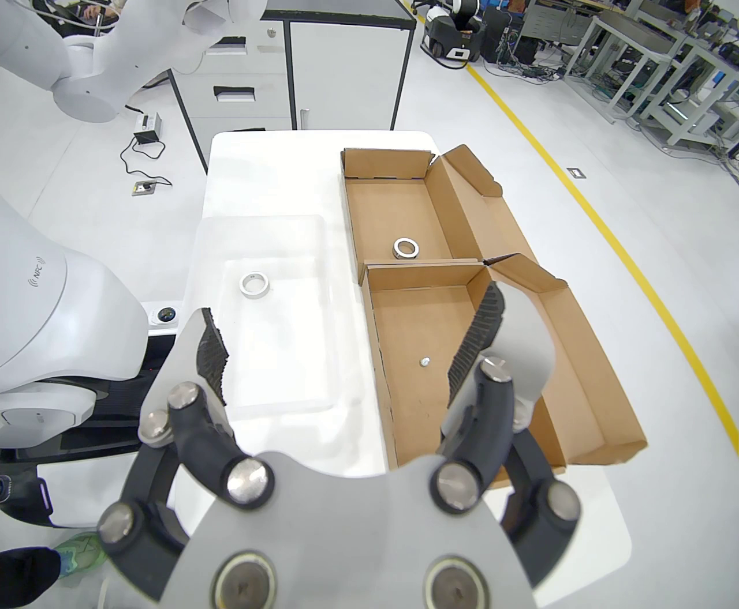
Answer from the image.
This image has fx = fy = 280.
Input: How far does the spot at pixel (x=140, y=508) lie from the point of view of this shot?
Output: 6.2 cm
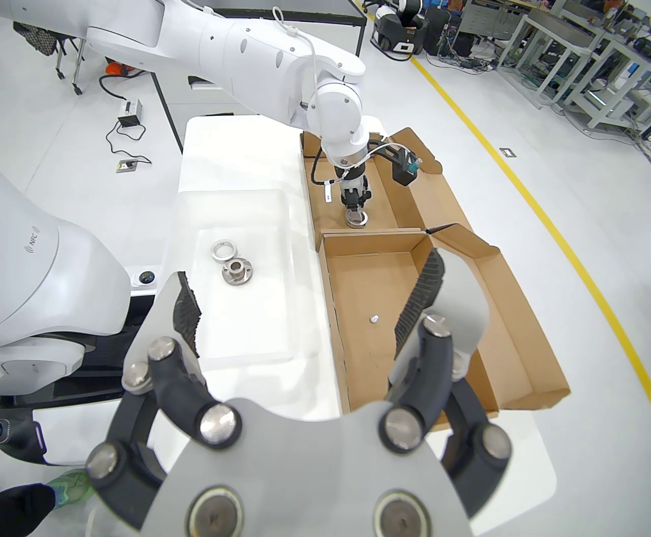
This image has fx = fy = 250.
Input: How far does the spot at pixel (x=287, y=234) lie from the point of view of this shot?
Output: 52.5 cm
